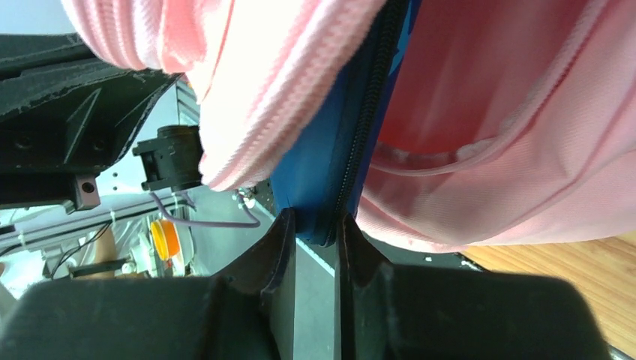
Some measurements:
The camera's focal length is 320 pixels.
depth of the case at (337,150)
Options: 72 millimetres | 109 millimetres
109 millimetres

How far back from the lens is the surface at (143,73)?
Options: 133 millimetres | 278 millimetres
133 millimetres

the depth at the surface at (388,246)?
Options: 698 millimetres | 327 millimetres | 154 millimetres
327 millimetres

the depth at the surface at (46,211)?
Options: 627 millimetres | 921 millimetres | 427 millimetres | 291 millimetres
627 millimetres

